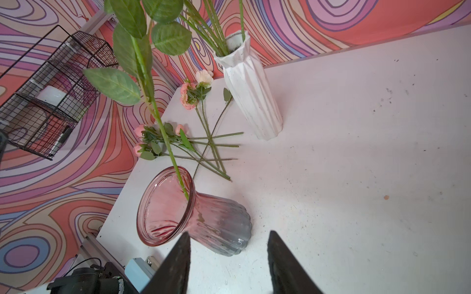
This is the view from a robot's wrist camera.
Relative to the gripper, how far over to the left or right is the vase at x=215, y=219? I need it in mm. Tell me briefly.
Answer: Around 15 mm to the left.
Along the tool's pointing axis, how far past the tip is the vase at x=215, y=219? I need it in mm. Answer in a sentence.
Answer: It's 123 mm.
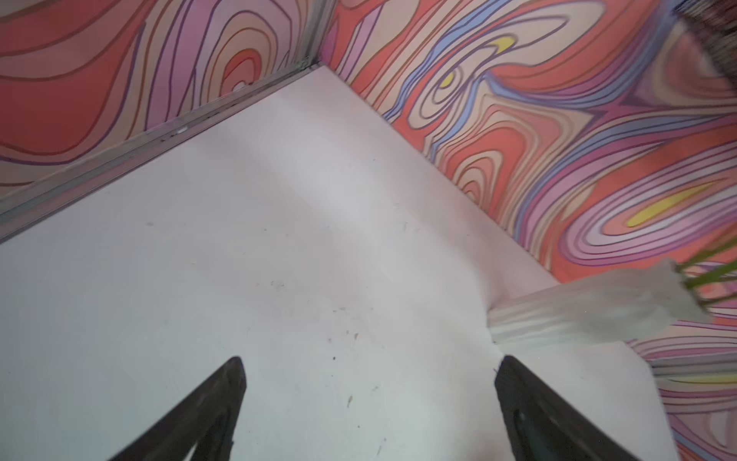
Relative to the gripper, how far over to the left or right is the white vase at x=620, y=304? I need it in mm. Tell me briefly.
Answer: Around 300 mm to the right.
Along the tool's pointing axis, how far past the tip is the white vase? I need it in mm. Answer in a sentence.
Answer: It's 170 mm.
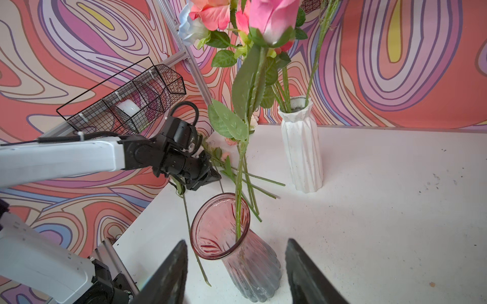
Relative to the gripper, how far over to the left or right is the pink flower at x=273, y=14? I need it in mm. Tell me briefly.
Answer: Around 32 mm to the right.
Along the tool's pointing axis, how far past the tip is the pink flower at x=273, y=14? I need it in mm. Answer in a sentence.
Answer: It's 97 mm.
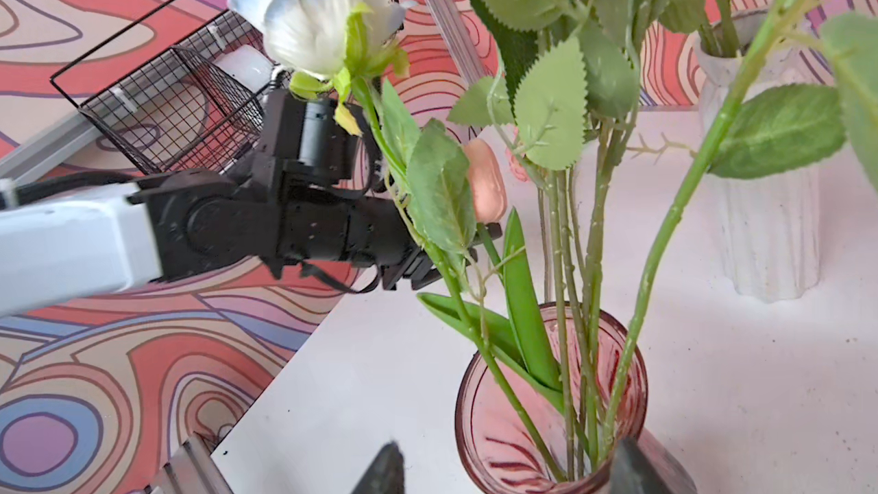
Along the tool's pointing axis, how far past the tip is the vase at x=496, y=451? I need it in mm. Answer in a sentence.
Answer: It's 93 mm.
